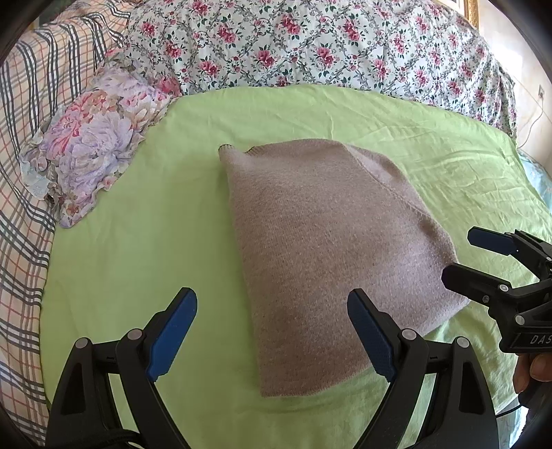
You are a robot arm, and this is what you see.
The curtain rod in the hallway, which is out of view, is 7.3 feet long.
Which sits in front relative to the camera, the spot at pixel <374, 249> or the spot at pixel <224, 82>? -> The spot at pixel <374, 249>
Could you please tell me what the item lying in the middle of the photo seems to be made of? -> It seems to be made of soft, finely textured fabric.
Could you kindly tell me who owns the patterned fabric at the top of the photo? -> Sorry, the photo can't show that.
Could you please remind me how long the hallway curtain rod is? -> It's 7.3 feet long.
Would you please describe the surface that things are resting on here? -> It is a slightly wrinkled, light green cloth, like a bedsheet.
